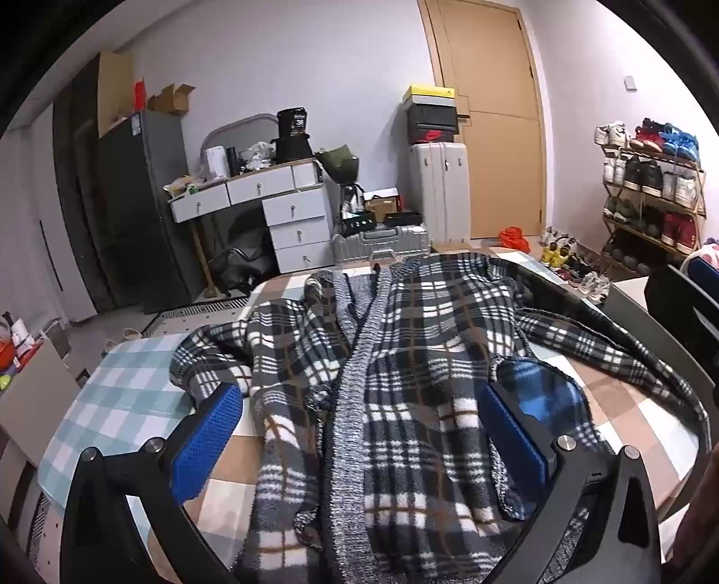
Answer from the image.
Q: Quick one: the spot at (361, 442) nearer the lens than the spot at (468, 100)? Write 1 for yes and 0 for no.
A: 1
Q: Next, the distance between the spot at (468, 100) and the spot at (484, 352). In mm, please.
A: Around 1934 mm
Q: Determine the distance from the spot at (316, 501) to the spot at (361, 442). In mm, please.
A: Around 55 mm
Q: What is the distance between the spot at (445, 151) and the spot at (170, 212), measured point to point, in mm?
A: Around 1575 mm
